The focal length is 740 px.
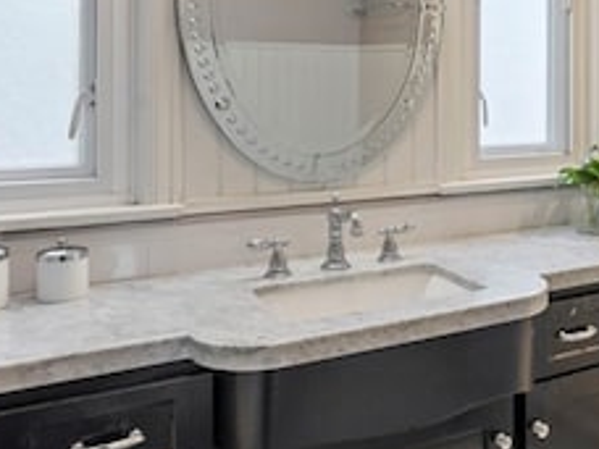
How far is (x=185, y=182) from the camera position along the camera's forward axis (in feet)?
6.32

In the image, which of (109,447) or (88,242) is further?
(88,242)

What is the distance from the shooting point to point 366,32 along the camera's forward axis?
203 cm

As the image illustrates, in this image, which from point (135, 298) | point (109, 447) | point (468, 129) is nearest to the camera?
point (109, 447)

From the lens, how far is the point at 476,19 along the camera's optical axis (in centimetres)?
214

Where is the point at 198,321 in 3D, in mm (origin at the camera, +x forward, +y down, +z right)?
(1536, 171, -165)

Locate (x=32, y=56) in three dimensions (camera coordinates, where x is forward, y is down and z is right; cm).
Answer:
(187, -39, -57)

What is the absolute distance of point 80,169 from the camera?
1.93 metres

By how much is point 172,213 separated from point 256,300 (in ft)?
1.17

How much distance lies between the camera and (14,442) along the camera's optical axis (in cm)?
136

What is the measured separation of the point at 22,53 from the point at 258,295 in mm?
758

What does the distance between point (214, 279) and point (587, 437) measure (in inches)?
37.7

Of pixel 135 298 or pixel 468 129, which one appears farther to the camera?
pixel 468 129

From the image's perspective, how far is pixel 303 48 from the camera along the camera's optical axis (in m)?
1.99

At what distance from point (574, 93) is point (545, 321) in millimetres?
939

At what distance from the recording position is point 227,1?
1904 millimetres

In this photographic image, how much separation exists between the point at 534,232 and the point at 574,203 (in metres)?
0.18

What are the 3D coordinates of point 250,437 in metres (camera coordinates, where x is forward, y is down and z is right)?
(1.42, 0.36, -0.06)

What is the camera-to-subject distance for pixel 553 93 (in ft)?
7.58

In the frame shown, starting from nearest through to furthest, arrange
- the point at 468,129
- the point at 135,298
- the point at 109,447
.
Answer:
1. the point at 109,447
2. the point at 135,298
3. the point at 468,129

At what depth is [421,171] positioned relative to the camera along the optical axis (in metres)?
2.14

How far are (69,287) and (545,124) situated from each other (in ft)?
4.70
